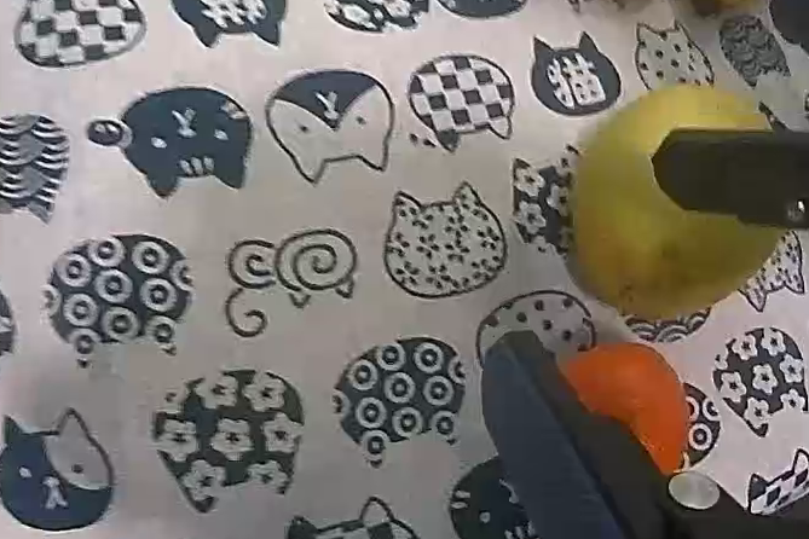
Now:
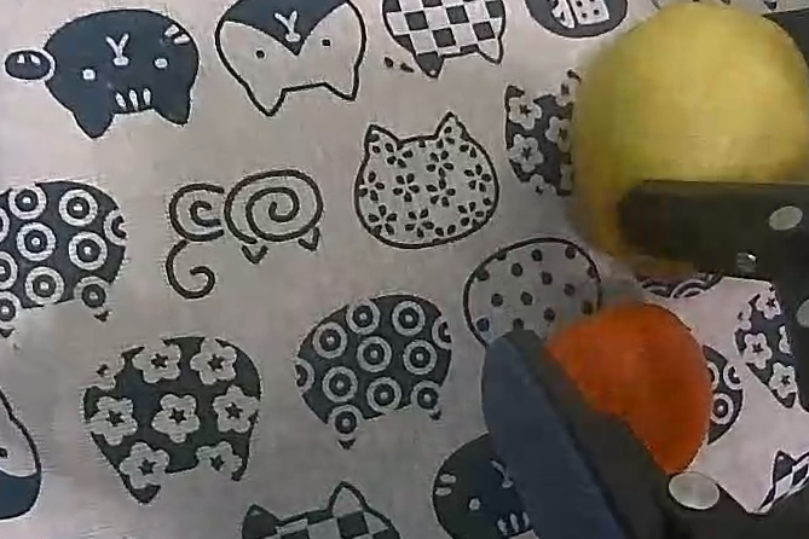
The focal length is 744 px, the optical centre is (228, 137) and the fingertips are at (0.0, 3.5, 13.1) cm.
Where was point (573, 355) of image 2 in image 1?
[574, 376]
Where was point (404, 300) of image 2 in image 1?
[425, 342]
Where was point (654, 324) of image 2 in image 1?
[643, 360]
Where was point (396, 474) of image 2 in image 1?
[418, 490]
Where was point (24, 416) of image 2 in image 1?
[100, 436]
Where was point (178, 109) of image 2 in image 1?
[235, 175]
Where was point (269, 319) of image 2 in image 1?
[311, 356]
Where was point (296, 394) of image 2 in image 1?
[334, 420]
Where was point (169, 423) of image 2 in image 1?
[226, 444]
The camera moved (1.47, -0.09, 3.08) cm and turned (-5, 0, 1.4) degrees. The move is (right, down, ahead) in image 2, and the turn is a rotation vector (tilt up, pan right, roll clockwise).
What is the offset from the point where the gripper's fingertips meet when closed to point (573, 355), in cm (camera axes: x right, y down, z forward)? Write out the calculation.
In image 1: (574, 376)
Lens distortion: too large to triangulate
Estimated depth ≈ 14.7 cm
Right of the camera ≈ 7.7 cm
Down from the camera ≈ 4.8 cm
Offset = (right, down, depth) - fingertips = (7.7, 4.8, 14.7) - (0.0, 3.5, 13.1) = (7.7, 1.3, 1.6) cm
If I closed now, would that point be between the fingertips? no
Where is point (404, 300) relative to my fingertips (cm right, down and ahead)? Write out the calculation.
In image 1: (425, 342)
Lens distortion: too large to triangulate
Estimated depth ≈ 18.4 cm
Right of the camera ≈ 4.5 cm
Down from the camera ≈ 4.2 cm
Offset = (right, down, depth) - fingertips = (4.5, 4.2, 18.4) - (0.0, 3.5, 13.1) = (4.5, 0.7, 5.3) cm
If I closed now, would that point be between the fingertips? no
